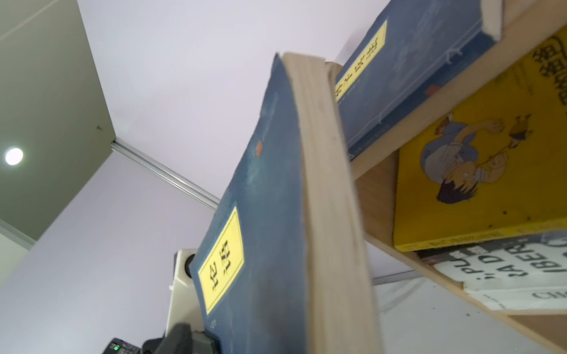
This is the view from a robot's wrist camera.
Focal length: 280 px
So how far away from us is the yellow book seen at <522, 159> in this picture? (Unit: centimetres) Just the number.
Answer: 21.7
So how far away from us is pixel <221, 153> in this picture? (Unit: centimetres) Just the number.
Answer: 71.2
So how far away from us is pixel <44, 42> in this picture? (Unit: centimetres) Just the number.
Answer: 155.1
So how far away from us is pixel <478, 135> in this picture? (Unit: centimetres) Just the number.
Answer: 25.9
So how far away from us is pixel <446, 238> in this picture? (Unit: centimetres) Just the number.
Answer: 24.7
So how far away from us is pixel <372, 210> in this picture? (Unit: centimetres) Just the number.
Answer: 30.6
